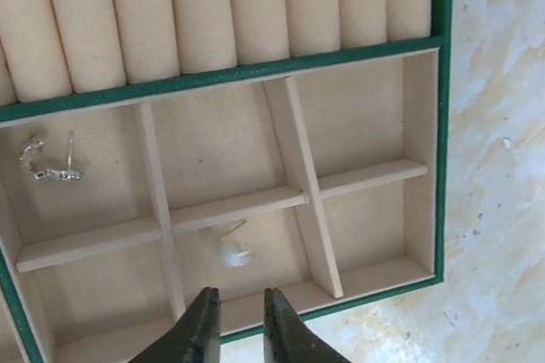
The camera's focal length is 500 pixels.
(1) If x runs from the photo's left edge rightward, is the small pale stud at column 235, row 249's x minus the earring at column 69, row 176's x negative?
Solution: no
(2) From which side of the photo should a sideways-moving cover start so that the earring at column 69, row 176 stays visible longer than the small pale stud at column 235, row 249, right or left?
Solution: right
(3) Pushing the rolls at column 173, row 18 rightward: does that bring it nearer the image centre?
Solution: yes
